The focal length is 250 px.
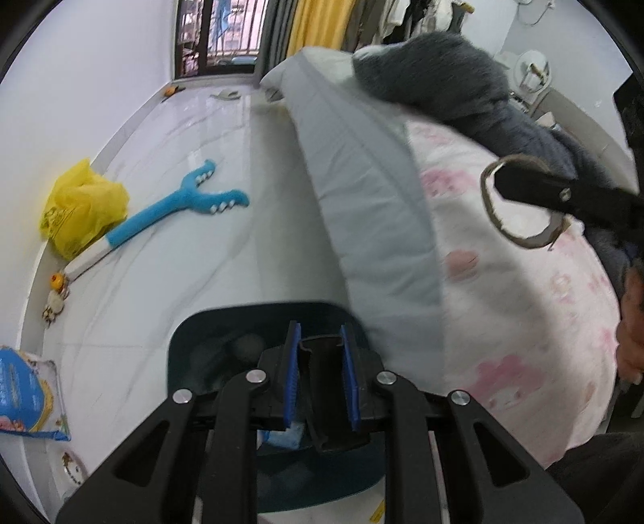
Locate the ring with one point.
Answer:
[488, 198]

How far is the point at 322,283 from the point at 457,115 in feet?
1.60

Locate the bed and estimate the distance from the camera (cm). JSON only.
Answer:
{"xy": [502, 282], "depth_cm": 16.7}

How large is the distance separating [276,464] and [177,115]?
64.91 inches

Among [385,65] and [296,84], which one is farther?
[296,84]

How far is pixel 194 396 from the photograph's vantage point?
6.6 centimetres

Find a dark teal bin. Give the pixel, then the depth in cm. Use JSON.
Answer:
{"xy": [257, 308], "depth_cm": 26.5}

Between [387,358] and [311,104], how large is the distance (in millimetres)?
633

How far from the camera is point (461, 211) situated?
0.674ft

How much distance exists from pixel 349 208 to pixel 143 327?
0.53 m

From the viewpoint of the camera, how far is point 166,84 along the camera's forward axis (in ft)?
4.03

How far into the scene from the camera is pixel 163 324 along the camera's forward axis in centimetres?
48.3

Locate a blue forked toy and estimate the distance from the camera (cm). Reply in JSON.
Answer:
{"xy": [181, 201], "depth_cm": 65.8}

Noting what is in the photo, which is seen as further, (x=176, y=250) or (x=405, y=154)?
(x=176, y=250)

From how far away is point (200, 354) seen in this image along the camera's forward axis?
288mm

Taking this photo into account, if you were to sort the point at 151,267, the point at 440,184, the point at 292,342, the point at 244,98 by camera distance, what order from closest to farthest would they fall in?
the point at 292,342 → the point at 440,184 → the point at 151,267 → the point at 244,98

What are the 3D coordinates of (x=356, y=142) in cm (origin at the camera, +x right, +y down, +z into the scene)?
(5.9, -20.4, 36.8)

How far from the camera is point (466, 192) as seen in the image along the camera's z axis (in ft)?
0.68

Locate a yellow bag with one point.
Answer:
(81,210)

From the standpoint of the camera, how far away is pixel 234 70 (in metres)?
1.53

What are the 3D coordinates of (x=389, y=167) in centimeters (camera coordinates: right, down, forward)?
(9.1, -13.0, 29.7)

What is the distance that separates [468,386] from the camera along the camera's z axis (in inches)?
6.37
